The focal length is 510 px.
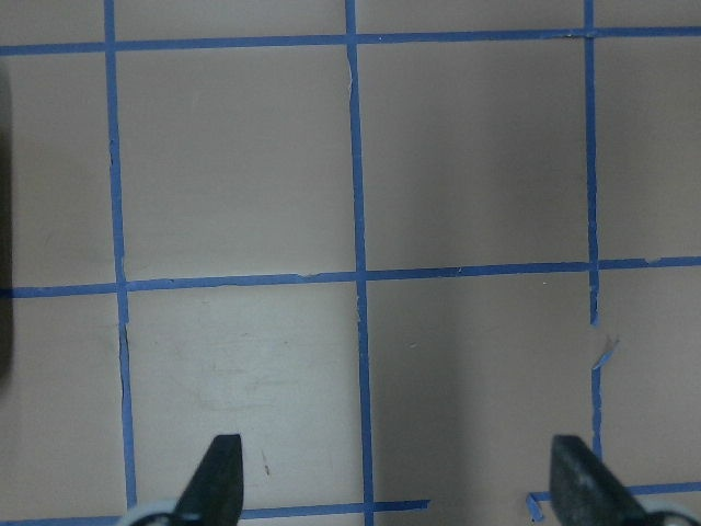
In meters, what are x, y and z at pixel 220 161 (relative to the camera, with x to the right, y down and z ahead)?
(-0.132, -0.103, 0.507)

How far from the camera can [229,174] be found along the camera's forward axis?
0.51m

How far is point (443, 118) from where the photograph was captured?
0.51 m

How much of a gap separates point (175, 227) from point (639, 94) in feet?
1.61

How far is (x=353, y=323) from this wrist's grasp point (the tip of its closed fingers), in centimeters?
35.6

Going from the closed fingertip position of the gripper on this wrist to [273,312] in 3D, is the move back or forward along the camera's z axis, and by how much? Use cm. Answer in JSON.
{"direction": "forward", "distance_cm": 35.3}

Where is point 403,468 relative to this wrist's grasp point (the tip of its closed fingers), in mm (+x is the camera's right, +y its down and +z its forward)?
(39, 151, 362)

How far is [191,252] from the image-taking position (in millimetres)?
509

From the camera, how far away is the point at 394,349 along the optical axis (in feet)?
1.70

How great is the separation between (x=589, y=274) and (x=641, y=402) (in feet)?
0.48

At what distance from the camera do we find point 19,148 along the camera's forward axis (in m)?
0.50

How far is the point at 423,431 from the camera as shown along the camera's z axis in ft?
1.71

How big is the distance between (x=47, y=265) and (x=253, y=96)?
0.869 ft

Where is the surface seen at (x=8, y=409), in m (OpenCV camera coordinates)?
(-0.346, 0.145, 0.507)

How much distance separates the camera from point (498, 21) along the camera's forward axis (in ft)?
1.68

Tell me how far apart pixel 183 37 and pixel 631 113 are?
18.06 inches

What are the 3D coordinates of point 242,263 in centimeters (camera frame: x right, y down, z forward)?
(-11.1, -0.2, 51.1)

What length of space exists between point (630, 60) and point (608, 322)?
10.60 inches

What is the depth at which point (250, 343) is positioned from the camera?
0.51 m

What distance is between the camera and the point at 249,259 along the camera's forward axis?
511mm

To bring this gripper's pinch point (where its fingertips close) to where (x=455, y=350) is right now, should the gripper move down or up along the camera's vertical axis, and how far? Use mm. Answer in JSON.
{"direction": "down", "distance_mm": 30}

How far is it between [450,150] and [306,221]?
163 mm
